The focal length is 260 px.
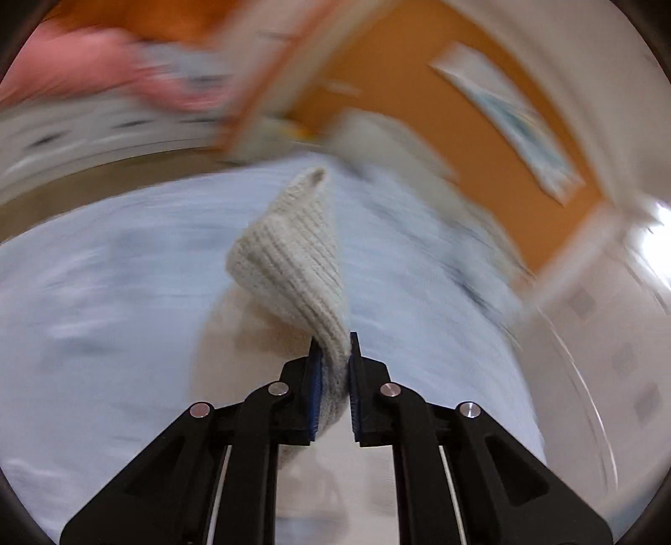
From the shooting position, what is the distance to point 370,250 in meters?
0.841

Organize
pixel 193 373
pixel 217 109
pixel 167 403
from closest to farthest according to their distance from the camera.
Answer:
1. pixel 167 403
2. pixel 193 373
3. pixel 217 109

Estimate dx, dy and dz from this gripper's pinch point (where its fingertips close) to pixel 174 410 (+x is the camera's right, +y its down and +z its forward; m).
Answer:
(-0.156, 0.100, 0.060)

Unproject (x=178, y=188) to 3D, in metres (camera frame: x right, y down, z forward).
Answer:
(-0.293, -0.159, 0.404)

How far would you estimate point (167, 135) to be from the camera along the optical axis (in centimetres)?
107.0

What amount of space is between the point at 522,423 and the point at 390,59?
7.985ft

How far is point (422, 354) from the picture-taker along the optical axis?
0.610 metres

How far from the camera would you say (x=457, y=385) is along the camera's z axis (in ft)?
2.068

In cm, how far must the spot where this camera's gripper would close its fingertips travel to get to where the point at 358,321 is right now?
39.5

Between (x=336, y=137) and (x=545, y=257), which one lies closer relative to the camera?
(x=336, y=137)

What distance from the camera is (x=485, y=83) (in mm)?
1327

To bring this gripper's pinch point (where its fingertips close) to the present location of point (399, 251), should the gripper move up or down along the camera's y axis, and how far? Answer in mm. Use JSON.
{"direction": "up", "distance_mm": 126}

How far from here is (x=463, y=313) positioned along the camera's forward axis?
120.2cm

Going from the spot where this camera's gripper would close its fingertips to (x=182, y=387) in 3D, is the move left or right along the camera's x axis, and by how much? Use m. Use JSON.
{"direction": "left", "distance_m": 0.156}

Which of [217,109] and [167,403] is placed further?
[217,109]

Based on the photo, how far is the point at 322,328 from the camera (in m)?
0.102

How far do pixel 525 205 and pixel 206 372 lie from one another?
240.6 cm

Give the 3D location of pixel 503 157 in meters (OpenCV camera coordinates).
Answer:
(1.339, -0.916, 1.580)

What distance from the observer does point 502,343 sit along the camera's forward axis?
153.6cm

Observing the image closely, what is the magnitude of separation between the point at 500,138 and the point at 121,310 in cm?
229.5

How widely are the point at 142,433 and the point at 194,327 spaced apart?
5.73 inches

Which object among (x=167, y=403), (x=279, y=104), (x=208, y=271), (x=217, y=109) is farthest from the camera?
(x=279, y=104)

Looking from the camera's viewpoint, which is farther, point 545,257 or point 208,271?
point 545,257

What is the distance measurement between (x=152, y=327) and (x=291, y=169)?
779 mm

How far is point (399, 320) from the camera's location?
648mm

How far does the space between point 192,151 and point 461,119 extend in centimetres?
192.5

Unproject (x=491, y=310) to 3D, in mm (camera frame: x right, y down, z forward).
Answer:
(1052, 250, 1487)
